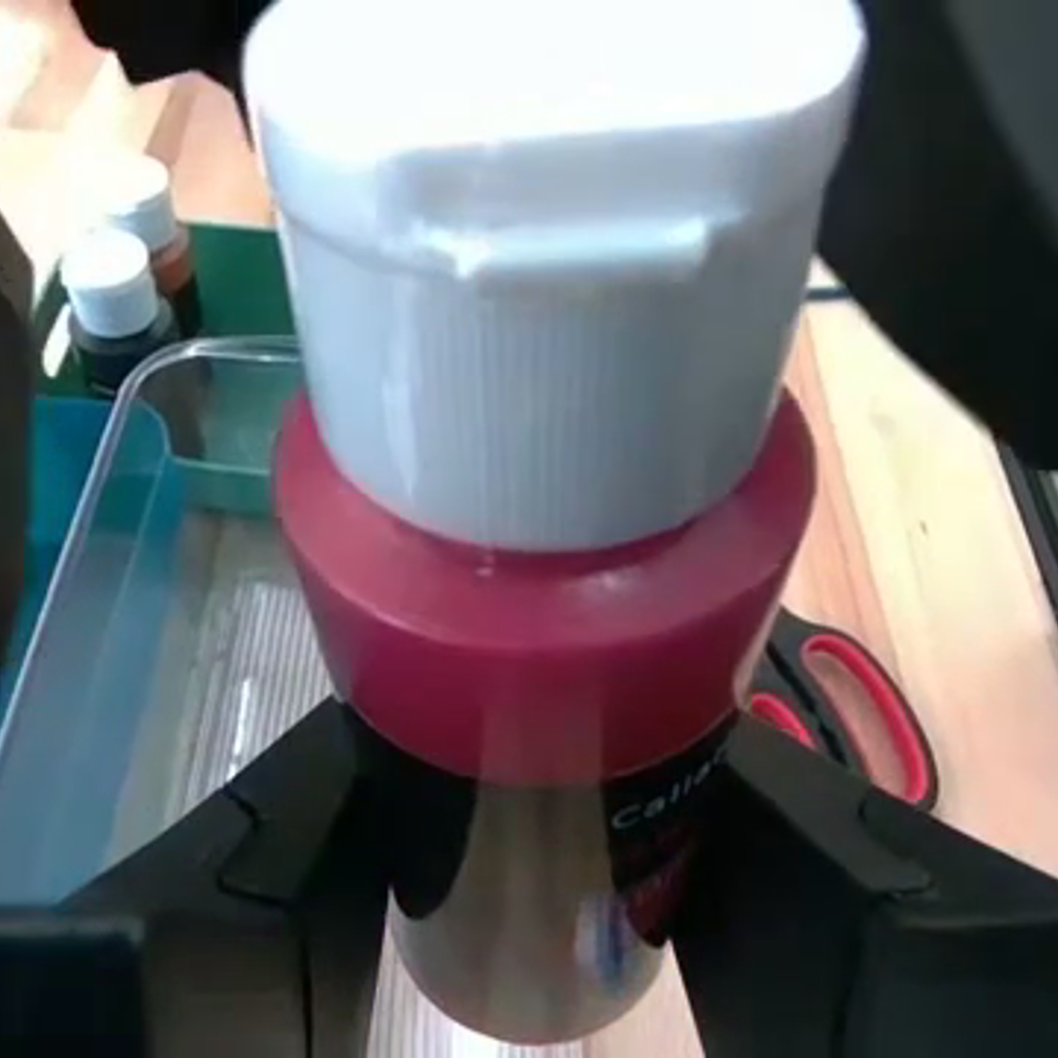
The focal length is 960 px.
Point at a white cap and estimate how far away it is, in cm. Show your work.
Location: (107, 277)
Edges: (96, 231), (122, 336)
Apparent span = √((122 − 96)² + (336 − 231)²) = 108 px
True span ≈ 3.3 cm
Depth = focal length × true span / apparent span = 960 × 3.3 / 108 = 29.3 cm
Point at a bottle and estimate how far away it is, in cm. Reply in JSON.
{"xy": [139, 186], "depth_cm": 31.3}
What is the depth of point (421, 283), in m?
0.038
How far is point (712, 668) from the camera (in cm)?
5.4
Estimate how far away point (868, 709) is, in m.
0.326
